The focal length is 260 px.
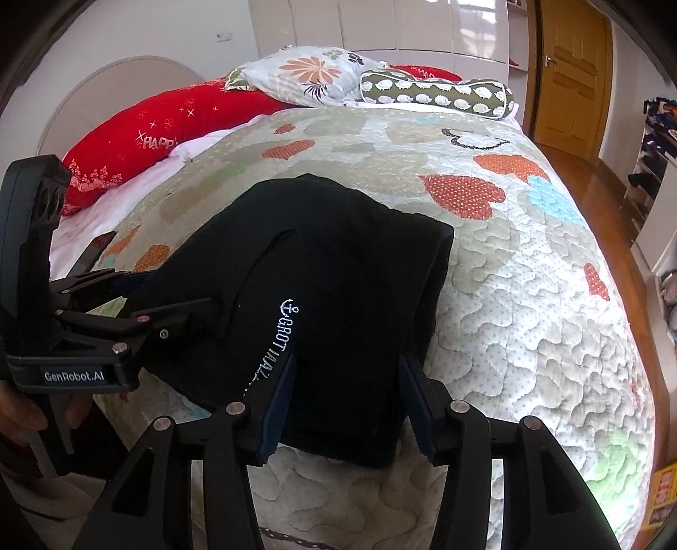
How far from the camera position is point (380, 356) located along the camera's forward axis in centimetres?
11.5

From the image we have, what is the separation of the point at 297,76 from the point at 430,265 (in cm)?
75.3

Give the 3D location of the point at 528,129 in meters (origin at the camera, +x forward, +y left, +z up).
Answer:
(1.699, -1.788, 1.589)

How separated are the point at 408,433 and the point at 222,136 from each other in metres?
0.733

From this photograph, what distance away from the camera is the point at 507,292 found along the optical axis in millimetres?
159

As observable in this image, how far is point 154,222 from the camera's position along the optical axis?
1.005 feet

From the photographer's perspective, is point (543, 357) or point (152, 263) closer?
point (543, 357)

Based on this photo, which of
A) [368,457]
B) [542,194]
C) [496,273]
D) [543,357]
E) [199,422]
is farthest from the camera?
[542,194]

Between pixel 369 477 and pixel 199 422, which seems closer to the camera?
pixel 199 422

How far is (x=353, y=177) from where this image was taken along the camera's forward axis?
282mm

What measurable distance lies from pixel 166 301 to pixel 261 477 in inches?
4.87

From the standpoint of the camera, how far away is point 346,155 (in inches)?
13.14

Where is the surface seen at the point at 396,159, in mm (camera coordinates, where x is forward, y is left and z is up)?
(299, -66, 169)

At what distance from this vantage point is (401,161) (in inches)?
11.62

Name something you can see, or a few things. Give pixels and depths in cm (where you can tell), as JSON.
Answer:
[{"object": "red cushion", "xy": [160, 127], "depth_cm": 52.6}, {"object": "heart-patterned quilt", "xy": [529, 296], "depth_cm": 15.5}, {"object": "wooden door", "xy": [571, 72]}]

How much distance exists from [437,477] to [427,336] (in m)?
0.076

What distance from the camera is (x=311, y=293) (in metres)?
0.138

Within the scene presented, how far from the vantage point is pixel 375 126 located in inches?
16.27
